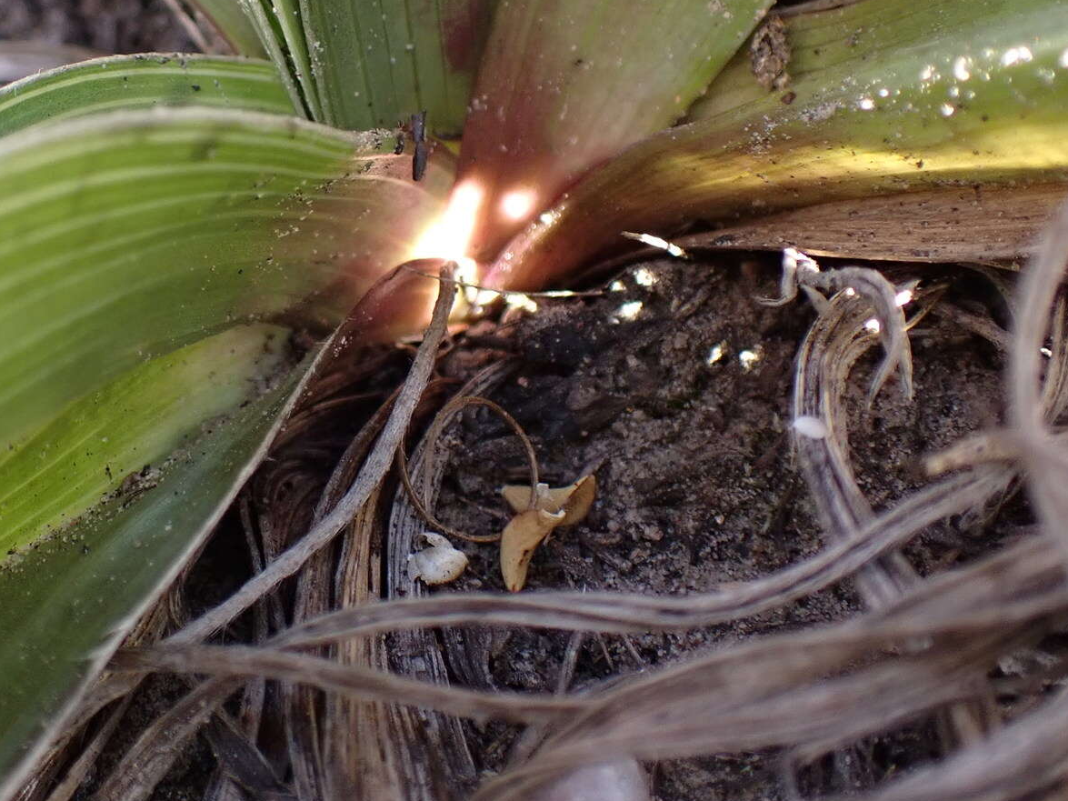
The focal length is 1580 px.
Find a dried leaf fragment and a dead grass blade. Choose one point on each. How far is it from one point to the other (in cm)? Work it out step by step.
Dried leaf fragment: at (538, 521), depth ~ 11.5 cm
Dead grass blade: at (361, 480), depth ~ 11.1 cm
Gap in the image plane ~ 1.3 cm
Depth gap = 11.5 - 11.1 = 0.4 cm
Total distance = sqrt(gap in the image plane**2 + depth gap**2) = sqrt(1.3**2 + 0.4**2) = 1.4 cm
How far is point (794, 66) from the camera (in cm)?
11.4
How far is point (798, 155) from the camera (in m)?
0.112
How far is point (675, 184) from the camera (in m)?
0.119
